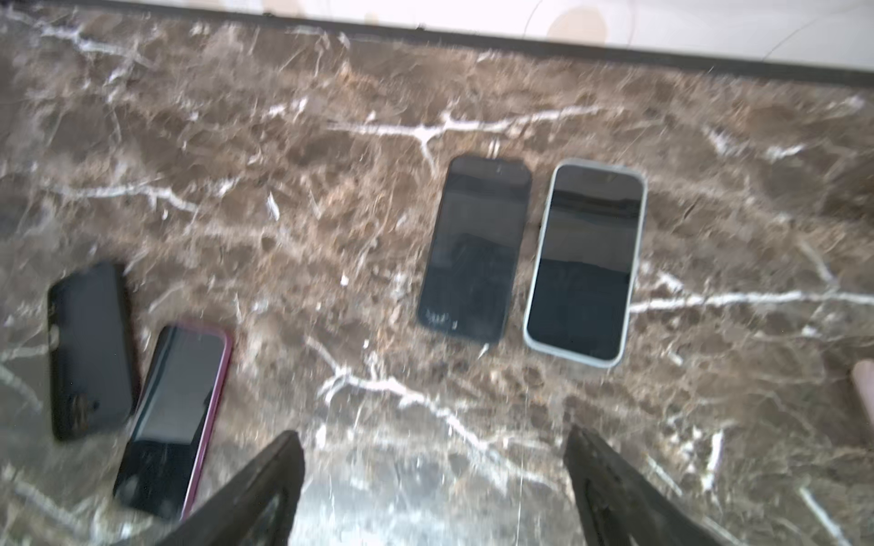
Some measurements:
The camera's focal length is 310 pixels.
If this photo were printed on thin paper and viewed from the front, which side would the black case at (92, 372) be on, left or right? left
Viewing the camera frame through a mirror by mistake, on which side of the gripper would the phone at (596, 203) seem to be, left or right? left
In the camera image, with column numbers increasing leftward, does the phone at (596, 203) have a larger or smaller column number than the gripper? smaller
